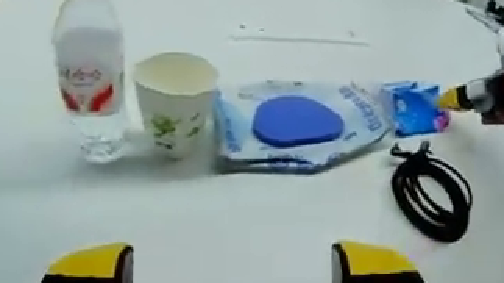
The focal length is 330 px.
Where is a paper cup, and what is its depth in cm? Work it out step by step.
Location: (175, 82)
Edge pixels: (162, 153), (179, 53)
Size in the image = sqrt((179 - 162)^2 + (153 - 53)^2) = 101 px
Actual size: about 9.2 cm
Distance = focal length * actual size / size in the image = 330 * 9.2 / 101 = 30.1 cm
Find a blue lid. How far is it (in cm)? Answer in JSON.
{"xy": [286, 121], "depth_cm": 35.9}
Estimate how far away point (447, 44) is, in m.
0.73
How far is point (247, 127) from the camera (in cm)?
34.6
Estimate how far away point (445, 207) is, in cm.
30.7
